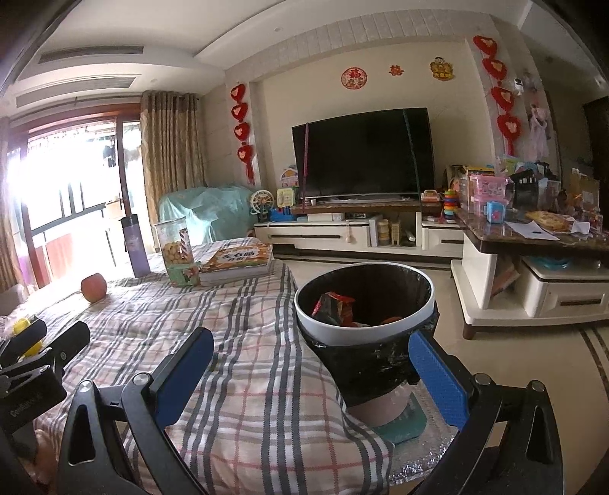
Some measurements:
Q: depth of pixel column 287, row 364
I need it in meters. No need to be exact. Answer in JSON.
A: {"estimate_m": 0.2}
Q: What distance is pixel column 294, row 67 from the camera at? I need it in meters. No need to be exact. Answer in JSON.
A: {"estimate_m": 1.8}
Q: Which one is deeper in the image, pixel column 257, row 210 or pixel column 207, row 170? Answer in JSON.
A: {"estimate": "pixel column 207, row 170"}
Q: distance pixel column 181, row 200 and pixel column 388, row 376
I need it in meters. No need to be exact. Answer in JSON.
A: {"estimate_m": 2.6}
